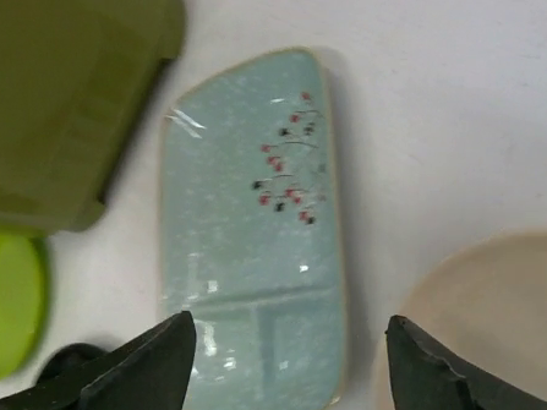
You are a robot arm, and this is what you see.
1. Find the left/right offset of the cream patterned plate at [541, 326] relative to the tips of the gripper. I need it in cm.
right 10.9
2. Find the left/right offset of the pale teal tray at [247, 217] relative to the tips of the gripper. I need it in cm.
left 3.4
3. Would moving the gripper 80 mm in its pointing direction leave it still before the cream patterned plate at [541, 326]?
No
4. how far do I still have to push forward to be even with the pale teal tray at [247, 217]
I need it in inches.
5.4
